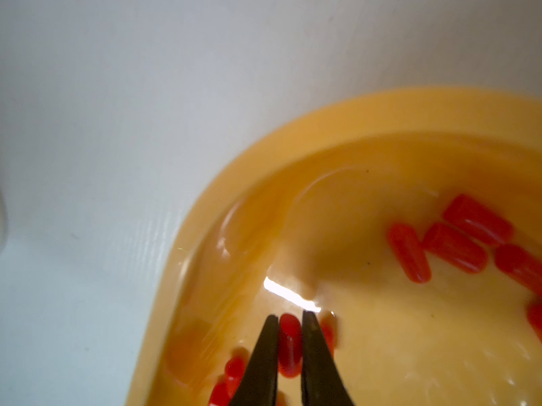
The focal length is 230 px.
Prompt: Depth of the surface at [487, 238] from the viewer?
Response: About 8.6 centimeters from the camera.

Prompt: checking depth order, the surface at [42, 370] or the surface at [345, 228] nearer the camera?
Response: Closer: the surface at [345, 228]

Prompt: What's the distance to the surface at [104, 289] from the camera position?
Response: The depth is 14.4 centimeters.

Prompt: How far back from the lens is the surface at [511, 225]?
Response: Roughly 8.4 centimeters.

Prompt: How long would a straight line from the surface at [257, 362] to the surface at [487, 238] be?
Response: About 9.7 centimeters.

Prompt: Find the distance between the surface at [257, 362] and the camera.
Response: About 6.9 centimeters from the camera.

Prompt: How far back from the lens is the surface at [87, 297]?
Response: 14.9 centimeters.

